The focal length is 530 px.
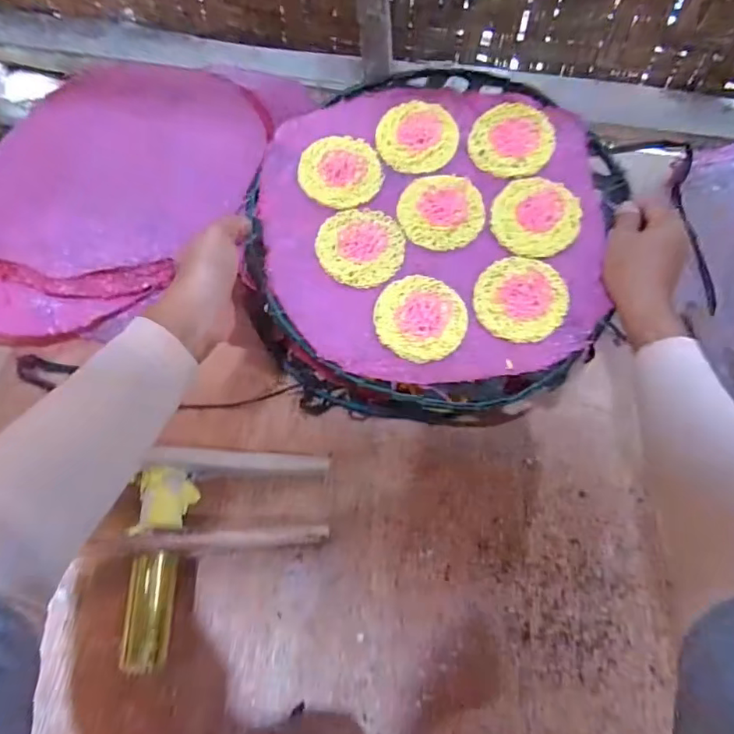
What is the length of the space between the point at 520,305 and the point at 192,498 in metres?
0.330

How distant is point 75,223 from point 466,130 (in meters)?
0.408

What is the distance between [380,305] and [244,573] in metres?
0.261

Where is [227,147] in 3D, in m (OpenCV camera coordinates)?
(-0.159, -0.251, 0.605)

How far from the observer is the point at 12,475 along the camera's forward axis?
30.4 cm

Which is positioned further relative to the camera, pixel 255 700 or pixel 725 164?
pixel 725 164

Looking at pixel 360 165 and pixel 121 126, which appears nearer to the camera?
pixel 360 165

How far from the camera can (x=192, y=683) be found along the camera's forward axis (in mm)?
420

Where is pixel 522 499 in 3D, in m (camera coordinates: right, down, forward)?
(0.144, 0.123, 0.490)

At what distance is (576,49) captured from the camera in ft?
2.381

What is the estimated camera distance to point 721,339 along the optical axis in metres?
0.507

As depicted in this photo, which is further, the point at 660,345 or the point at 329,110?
the point at 329,110

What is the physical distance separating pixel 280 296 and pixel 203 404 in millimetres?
136

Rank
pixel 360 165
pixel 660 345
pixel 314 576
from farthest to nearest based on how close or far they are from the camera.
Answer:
pixel 360 165
pixel 314 576
pixel 660 345

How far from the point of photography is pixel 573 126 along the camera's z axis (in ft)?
1.658

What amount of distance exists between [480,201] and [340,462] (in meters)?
0.279

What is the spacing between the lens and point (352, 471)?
0.497 m

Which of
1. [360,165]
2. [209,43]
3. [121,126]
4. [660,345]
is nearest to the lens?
[660,345]

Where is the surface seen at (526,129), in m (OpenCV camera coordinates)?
(0.154, -0.229, 0.511)

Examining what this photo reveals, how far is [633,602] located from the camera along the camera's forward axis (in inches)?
17.95

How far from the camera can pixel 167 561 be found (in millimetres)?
421

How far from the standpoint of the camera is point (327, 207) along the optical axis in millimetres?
498

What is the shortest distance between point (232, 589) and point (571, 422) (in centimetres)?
34.9
